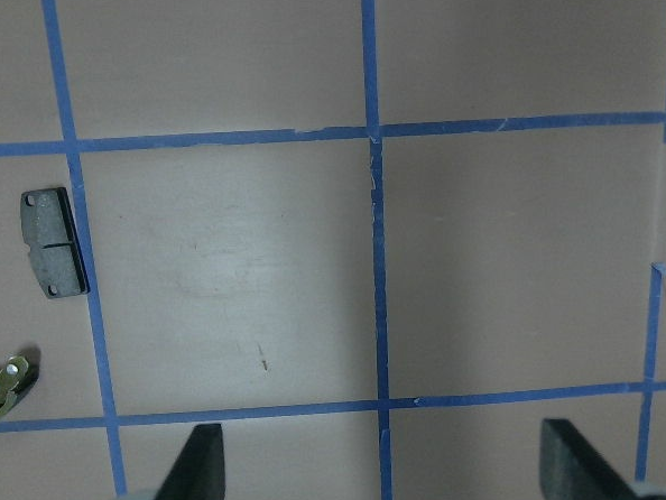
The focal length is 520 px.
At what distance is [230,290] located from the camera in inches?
17.47

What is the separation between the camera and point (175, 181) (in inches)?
16.66

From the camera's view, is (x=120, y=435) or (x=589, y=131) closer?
(x=589, y=131)

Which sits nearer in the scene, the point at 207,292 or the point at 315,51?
the point at 315,51

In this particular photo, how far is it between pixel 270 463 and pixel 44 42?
40.0cm

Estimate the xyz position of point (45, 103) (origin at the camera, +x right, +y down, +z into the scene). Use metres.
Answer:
(-0.225, -0.115, 0.408)

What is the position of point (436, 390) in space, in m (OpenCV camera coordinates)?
(0.093, 0.127, 0.468)

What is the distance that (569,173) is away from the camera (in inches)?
16.91

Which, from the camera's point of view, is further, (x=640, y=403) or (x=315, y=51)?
(x=640, y=403)

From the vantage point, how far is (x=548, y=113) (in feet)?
1.375

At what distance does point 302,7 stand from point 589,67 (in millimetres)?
233

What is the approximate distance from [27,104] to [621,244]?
501mm

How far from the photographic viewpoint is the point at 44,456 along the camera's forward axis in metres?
0.472

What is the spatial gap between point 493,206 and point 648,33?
0.594 ft

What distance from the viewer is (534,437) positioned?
48.1 centimetres

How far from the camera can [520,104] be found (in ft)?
1.368

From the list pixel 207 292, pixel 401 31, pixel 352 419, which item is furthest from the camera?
pixel 352 419

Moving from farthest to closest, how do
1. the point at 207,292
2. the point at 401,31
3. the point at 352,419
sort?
1. the point at 352,419
2. the point at 207,292
3. the point at 401,31

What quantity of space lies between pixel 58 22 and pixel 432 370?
41.5 cm

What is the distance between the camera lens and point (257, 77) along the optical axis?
408 millimetres

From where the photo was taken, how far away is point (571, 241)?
0.442 m

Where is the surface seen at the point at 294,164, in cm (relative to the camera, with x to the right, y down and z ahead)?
(-3.1, -7.0, 42.3)

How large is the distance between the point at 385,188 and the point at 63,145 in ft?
0.853
